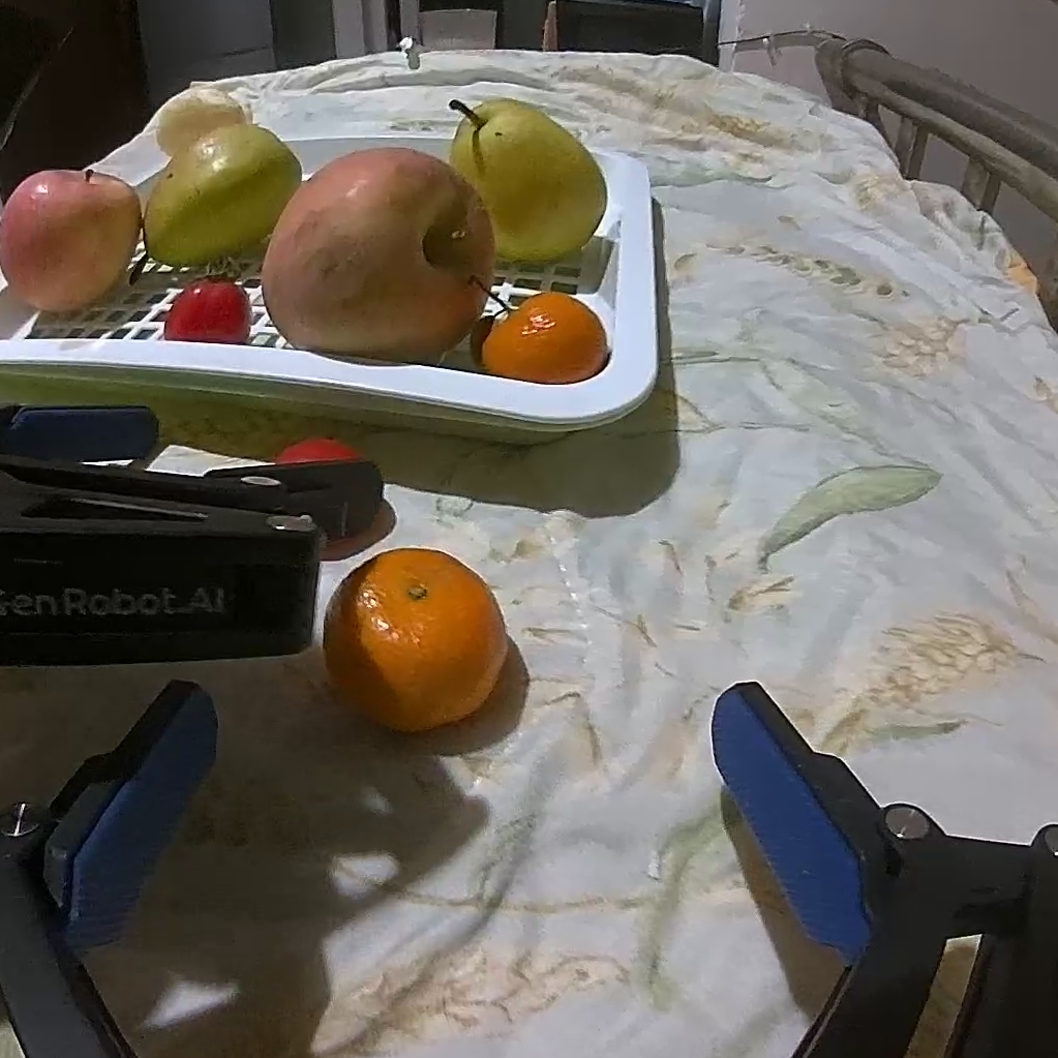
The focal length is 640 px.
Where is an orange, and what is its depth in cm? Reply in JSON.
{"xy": [415, 641], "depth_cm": 12.6}
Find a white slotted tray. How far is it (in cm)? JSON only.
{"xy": [111, 342], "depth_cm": 19.7}
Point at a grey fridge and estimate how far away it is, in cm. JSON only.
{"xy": [214, 25], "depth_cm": 148.4}
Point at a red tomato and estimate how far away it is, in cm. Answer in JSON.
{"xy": [214, 310], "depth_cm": 20.5}
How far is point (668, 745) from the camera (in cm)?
13.4
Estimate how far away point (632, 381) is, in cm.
17.7
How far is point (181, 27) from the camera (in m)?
1.48
